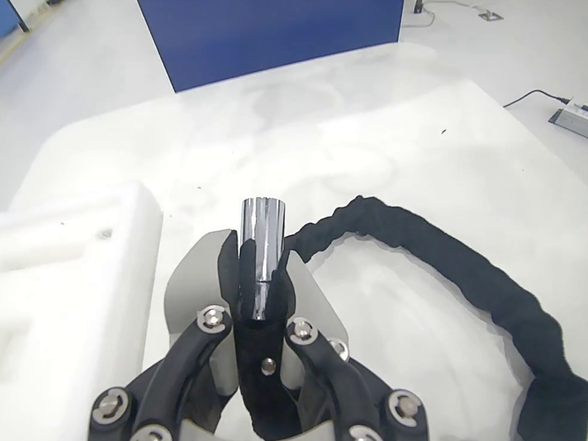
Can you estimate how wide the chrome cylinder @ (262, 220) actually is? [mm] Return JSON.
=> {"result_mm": 16}
